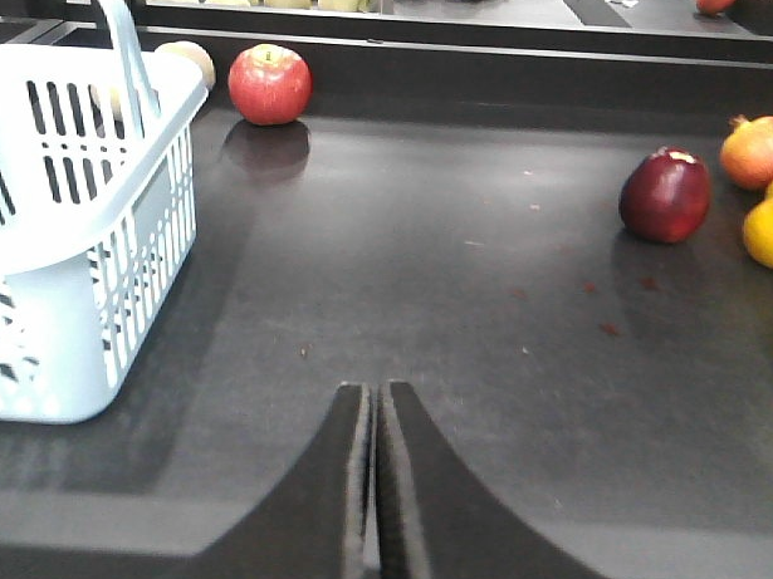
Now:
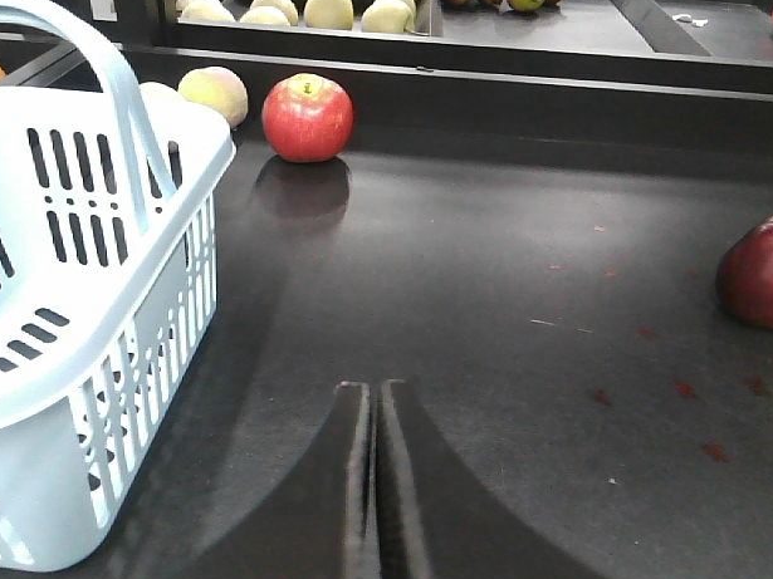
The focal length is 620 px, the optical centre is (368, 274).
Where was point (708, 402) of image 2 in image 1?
[607, 295]
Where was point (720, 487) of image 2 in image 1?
[611, 352]
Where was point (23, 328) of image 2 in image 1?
hidden
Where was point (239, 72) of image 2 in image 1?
[206, 46]
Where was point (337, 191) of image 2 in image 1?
[299, 148]
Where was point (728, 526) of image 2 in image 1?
[614, 378]
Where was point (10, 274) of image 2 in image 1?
[12, 212]
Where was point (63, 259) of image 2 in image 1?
[58, 199]
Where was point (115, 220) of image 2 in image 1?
[103, 162]
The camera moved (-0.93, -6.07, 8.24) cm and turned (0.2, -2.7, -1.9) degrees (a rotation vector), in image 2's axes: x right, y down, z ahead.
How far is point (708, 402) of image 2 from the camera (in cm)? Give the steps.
In image 1: (607, 295)
Lens distortion: small
Without the rotation = (607, 295) rotated by (-0.2, 2.7, 1.9) degrees = (640, 306)
Parallax in y = 306 − 402 = -96 px
Pixels from centre = 306 − 274 = 32 px
Depth = (focal length × move down − pixels from centre × move ahead) / parallax = (620 × (-6.07) − 32 × 8.24) / (-96) = (-3763.4 − 263.68) / (-96) = -4027.08 / (-96) = 41.9 cm
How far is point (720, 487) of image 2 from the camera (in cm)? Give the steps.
In image 1: (611, 352)
Lens distortion: small
Without the rotation = (611, 352) rotated by (-0.2, 2.7, 1.9) degrees = (643, 364)
Parallax in y = 364 − 487 = -123 px
Pixels from centre = 364 − 274 = 90 px
Depth = (focal length × move down − pixels from centre × move ahead) / parallax = (620 × (-6.07) − 90 × 8.24) / (-123) = (-3763.4 − 741.6) / (-123) = -4505 / (-123) = 36.6 cm
